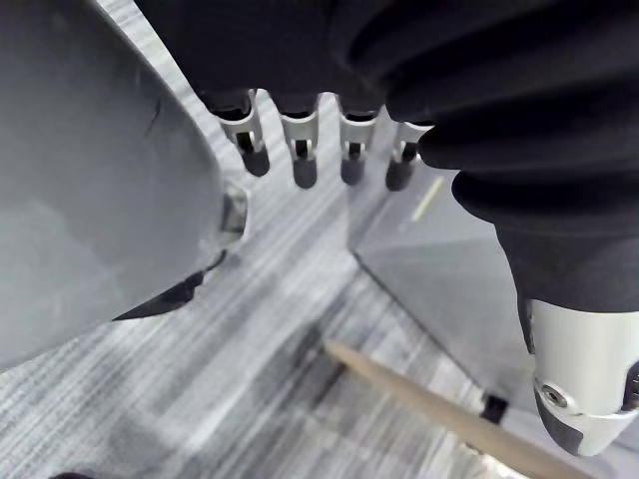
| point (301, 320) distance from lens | 21.3 inches |
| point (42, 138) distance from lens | 2.6 inches |
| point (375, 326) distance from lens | 24.2 inches |
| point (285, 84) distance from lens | 3.0 inches |
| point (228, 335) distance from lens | 19.1 inches |
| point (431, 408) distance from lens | 12.9 inches |
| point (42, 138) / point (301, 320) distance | 19.7 inches |
